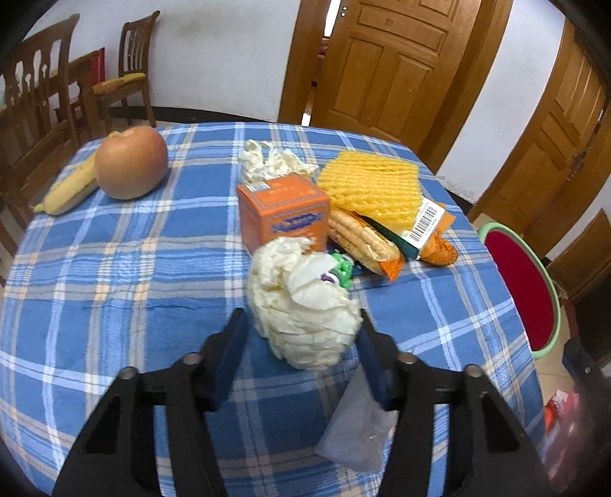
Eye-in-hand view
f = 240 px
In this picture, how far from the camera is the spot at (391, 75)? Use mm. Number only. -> 1039
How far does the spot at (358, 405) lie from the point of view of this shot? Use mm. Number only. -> 97
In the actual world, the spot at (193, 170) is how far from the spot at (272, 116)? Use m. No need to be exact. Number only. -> 1.25
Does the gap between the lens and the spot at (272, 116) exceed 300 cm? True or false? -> False
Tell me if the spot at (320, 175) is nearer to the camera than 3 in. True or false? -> False
